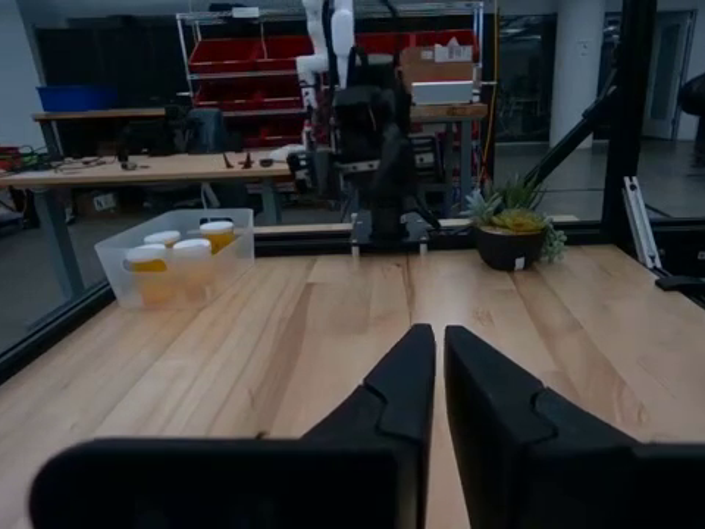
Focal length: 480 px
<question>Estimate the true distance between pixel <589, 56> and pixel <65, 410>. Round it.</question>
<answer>Approximately 497 cm</answer>
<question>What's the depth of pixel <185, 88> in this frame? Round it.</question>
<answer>Approximately 385 cm</answer>
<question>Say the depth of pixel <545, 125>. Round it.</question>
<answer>Approximately 448 cm</answer>
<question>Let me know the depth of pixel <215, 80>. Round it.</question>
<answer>Approximately 363 cm</answer>
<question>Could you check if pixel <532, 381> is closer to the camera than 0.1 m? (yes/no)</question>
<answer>Yes</answer>
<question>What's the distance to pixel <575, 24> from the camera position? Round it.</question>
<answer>Approximately 417 cm</answer>
